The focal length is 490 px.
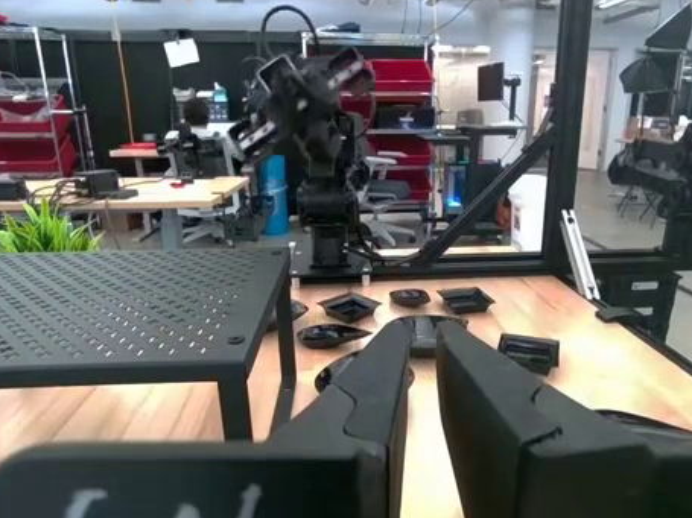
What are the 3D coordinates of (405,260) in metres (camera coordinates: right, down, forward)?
(0.095, 0.003, 0.781)

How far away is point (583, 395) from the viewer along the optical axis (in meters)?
0.45

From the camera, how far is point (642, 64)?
359.3 centimetres

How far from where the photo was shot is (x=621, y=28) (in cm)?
386.0

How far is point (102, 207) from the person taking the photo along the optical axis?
1.84m

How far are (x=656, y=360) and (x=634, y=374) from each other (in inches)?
1.90

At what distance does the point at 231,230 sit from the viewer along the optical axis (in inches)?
116.99

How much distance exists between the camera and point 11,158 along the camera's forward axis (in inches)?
139.66

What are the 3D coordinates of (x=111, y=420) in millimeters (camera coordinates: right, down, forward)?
(-206, 143, 446)

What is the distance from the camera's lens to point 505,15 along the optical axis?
4.08 m

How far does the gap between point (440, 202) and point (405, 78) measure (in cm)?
105.3

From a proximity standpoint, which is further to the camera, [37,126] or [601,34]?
[601,34]

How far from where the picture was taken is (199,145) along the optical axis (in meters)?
2.65

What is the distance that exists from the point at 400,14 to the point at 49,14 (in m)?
2.64

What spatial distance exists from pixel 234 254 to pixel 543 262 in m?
0.54

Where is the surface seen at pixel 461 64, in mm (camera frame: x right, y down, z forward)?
(911, -1527, 3821)

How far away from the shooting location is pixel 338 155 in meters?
0.67

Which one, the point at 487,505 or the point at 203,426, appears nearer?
the point at 487,505

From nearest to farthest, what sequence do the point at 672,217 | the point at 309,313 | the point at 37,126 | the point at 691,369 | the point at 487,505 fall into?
the point at 487,505, the point at 691,369, the point at 309,313, the point at 672,217, the point at 37,126

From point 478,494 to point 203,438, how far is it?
0.38m

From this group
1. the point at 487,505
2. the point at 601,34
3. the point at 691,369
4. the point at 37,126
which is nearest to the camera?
the point at 487,505

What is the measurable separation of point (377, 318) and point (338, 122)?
0.26m

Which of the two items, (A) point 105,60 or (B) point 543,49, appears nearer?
(A) point 105,60
